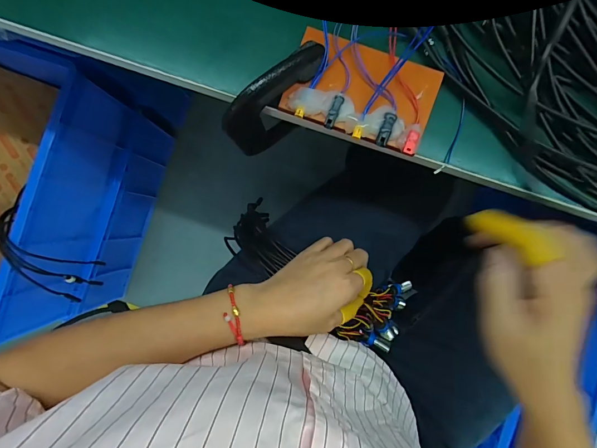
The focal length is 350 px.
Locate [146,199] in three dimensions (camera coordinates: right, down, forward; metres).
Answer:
(-0.436, -0.070, 1.001)

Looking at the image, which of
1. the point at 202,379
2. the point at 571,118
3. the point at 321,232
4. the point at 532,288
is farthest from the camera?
the point at 321,232

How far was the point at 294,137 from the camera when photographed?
3.438 feet

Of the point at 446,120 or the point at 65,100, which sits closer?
the point at 446,120

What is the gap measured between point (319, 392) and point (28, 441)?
0.169 meters

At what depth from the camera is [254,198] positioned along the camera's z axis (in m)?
1.108

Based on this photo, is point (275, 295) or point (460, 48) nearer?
point (460, 48)

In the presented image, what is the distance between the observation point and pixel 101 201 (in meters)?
0.801

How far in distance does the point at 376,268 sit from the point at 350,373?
15.5cm

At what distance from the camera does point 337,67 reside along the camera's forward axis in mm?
284

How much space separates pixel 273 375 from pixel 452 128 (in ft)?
0.799

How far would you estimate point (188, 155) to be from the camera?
3.409ft

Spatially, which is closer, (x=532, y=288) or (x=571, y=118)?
(x=532, y=288)

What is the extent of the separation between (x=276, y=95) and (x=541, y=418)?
321mm

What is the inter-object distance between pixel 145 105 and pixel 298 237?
61.1 centimetres

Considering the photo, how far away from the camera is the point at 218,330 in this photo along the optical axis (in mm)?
328

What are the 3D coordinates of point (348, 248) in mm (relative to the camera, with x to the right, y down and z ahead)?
(57, 27, 392)

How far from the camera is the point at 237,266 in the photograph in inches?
18.00

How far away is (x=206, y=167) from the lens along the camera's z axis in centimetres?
106.5

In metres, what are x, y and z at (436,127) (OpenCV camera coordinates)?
(0.116, -0.082, 0.290)

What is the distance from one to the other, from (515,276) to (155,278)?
1009mm

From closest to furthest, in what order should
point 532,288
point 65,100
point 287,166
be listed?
point 532,288 < point 65,100 < point 287,166

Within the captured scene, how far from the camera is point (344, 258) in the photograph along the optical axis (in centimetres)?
37.5
